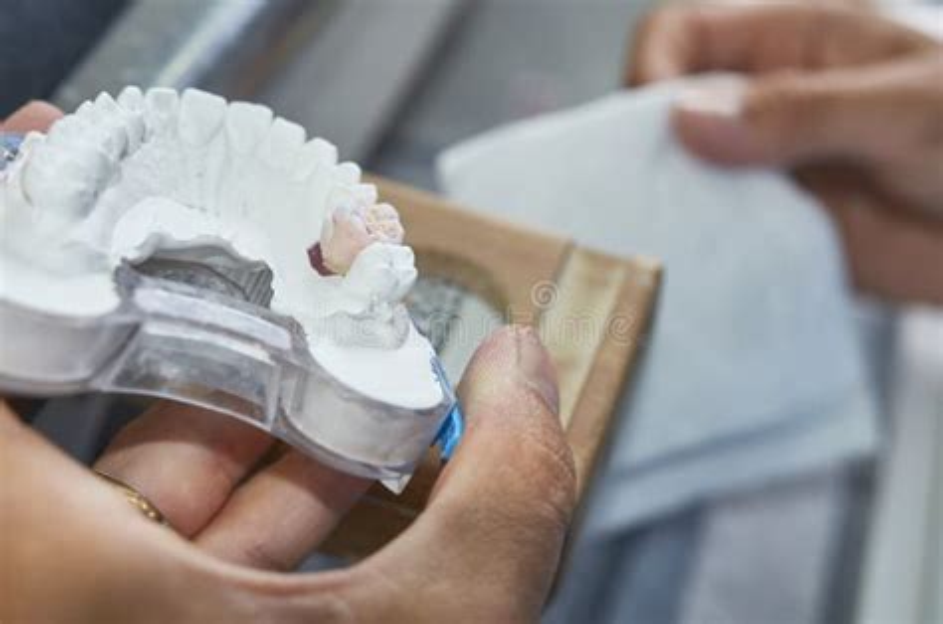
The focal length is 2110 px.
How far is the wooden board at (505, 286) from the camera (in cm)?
41.7
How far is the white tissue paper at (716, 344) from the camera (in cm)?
55.3
